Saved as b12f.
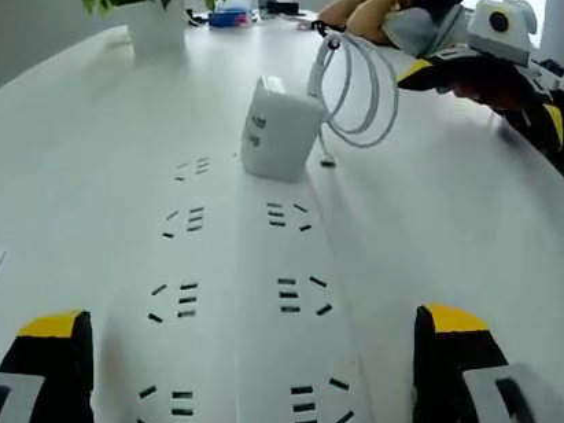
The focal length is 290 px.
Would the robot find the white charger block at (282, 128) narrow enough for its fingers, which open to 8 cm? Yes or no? yes
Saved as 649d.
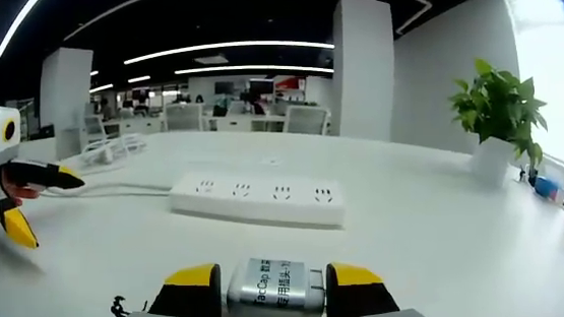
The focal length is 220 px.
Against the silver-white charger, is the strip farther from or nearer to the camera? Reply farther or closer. farther
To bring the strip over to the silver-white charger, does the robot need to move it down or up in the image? down
